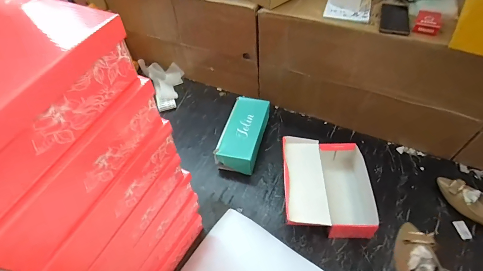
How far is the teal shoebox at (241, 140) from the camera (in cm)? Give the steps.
Endpoints: (252, 98), (230, 171)
True size ≈ 28.3 cm
Size in pixels = √((252 − 230)² + (171 − 98)²) = 76 px
Focal length ≈ 270 px
Distance = focal length × true size ÷ size in pixels = 270 × 28.3 ÷ 76 = 100.5 cm
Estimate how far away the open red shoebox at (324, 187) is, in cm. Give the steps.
Endpoints: (330, 143), (330, 238)
True size ≈ 29.6 cm
Size in pixels = 238 − 143 = 95 px
Distance = focal length × true size ÷ size in pixels = 270 × 29.6 ÷ 95 = 84.1 cm
